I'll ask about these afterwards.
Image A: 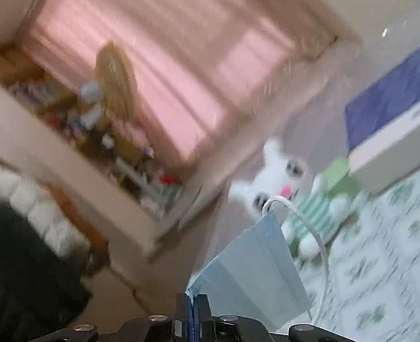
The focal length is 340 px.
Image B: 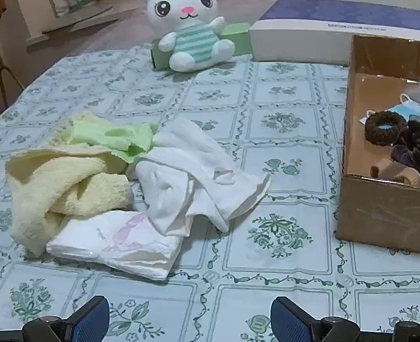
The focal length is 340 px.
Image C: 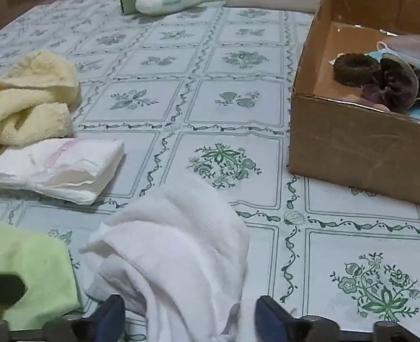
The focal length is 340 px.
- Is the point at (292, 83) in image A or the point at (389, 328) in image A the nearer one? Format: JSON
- {"result": "point at (389, 328) in image A"}
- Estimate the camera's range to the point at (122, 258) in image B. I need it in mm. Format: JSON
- {"result_mm": 254}
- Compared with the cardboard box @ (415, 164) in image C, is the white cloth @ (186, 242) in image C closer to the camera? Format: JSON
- {"result": true}
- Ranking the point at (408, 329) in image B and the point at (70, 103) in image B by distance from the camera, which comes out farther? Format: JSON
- {"result": "point at (70, 103) in image B"}
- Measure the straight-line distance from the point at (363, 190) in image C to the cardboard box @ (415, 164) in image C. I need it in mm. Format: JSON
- {"result_mm": 44}
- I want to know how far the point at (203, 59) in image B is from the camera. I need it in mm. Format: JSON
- {"result_mm": 560}
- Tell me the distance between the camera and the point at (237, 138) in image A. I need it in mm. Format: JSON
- {"result_mm": 1989}
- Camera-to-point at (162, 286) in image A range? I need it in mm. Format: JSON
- {"result_mm": 1808}
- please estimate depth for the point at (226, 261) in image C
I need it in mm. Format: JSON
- {"result_mm": 143}
